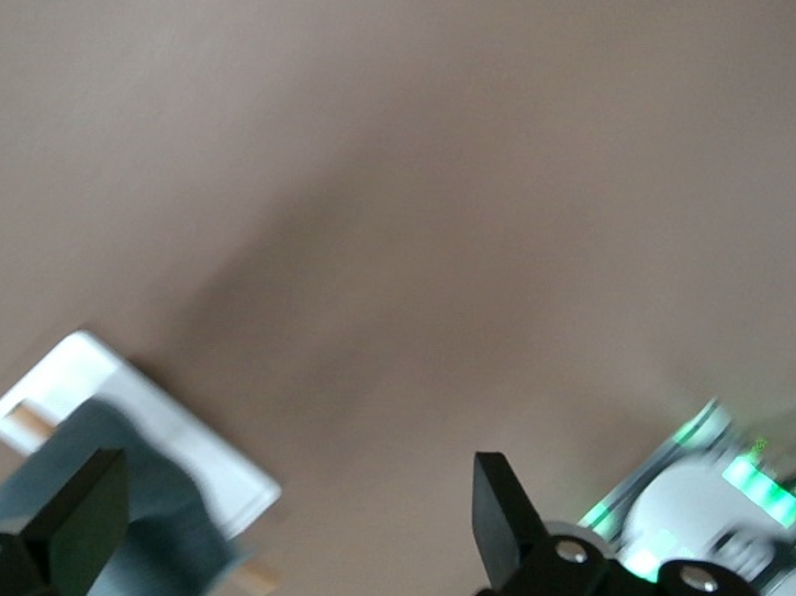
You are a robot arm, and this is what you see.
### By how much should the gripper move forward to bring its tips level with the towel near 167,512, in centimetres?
Something like 9 centimetres.

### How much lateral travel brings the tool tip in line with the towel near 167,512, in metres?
Around 0.07 metres left.

